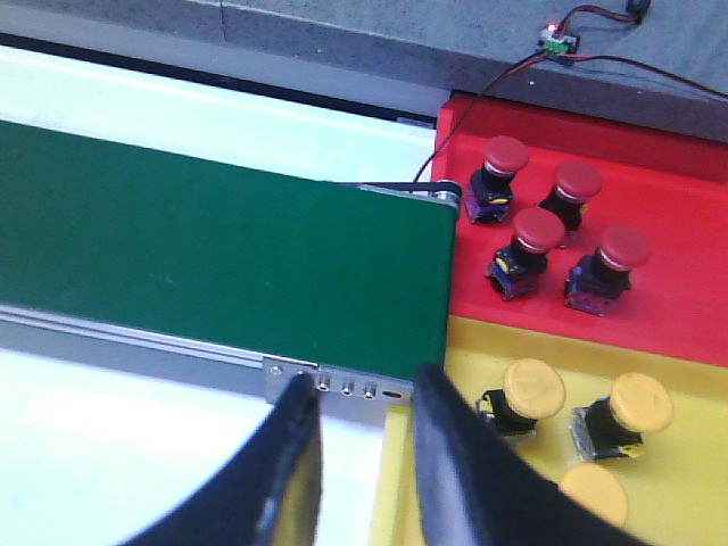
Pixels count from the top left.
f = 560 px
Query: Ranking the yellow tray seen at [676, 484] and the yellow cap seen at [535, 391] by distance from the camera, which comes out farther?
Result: The yellow tray is further away.
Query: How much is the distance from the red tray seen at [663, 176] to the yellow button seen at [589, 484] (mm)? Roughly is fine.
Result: I get 374 millimetres.
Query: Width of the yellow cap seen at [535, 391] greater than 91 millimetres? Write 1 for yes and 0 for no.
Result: 0
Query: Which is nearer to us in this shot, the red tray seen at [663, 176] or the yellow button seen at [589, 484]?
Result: The yellow button.
